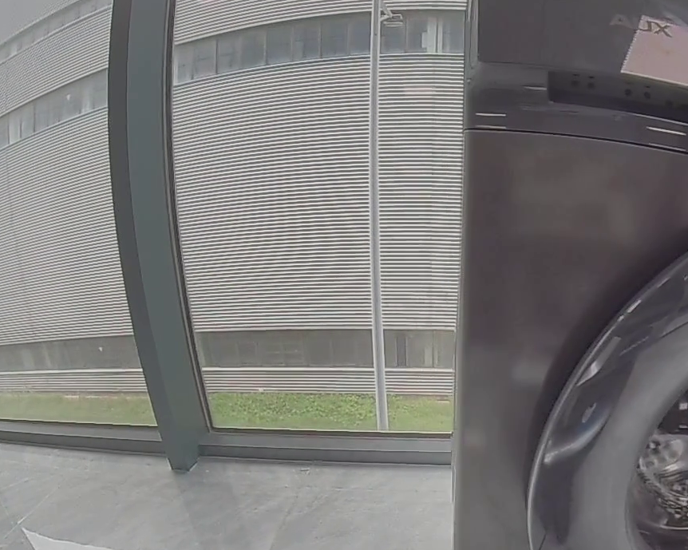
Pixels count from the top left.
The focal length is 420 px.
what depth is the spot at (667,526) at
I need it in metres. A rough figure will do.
It's about 0.31 metres away.

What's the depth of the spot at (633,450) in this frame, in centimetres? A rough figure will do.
Somewhere near 24 centimetres.

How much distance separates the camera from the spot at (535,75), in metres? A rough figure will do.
The spot at (535,75) sits about 0.24 metres away.

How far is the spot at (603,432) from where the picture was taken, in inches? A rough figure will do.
That's 9 inches.

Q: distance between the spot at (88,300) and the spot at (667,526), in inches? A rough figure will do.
My estimate is 61 inches.

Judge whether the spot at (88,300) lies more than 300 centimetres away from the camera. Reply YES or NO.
NO

